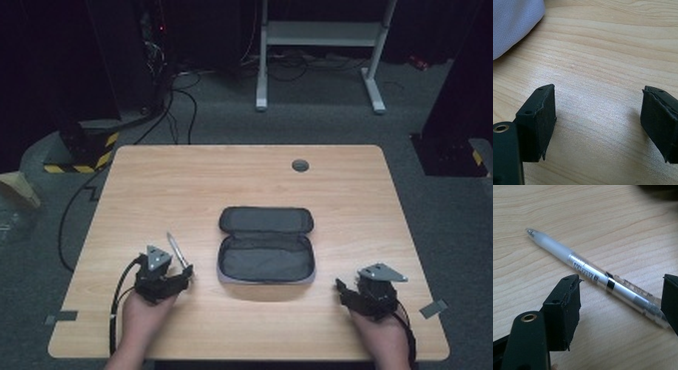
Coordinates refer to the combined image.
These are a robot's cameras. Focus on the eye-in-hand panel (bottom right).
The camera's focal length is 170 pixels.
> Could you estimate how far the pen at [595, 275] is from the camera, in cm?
12.1 cm.
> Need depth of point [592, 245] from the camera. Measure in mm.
148 mm.
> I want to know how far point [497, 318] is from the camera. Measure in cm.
11.9 cm.
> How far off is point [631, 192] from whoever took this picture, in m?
0.188 m.
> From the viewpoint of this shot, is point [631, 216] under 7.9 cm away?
Nope.
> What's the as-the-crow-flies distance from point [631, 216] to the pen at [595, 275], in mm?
84 mm.
